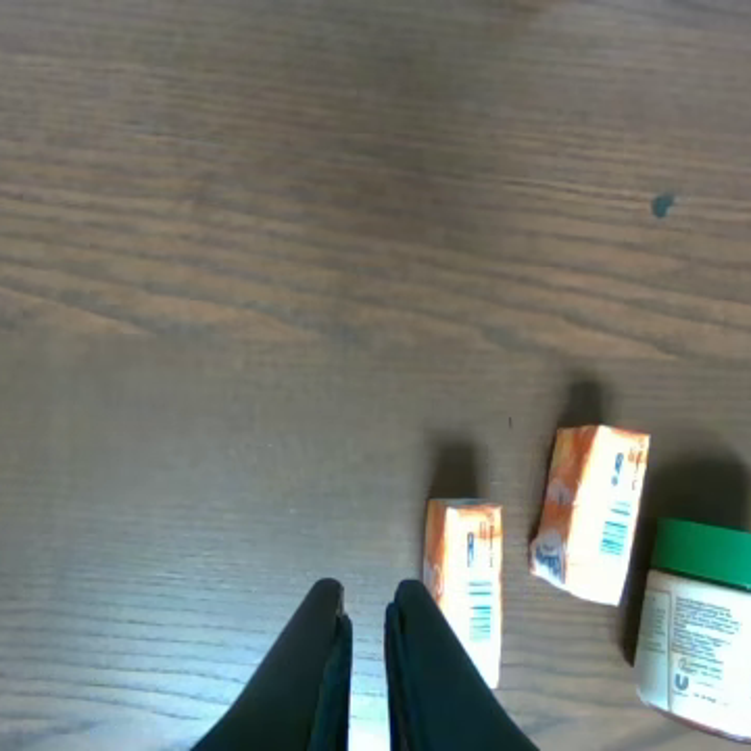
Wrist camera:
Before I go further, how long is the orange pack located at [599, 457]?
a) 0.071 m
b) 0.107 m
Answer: a
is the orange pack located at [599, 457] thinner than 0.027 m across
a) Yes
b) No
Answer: b
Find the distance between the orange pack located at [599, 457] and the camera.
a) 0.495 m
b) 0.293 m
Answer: b
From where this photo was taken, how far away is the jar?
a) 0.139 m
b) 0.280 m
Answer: b
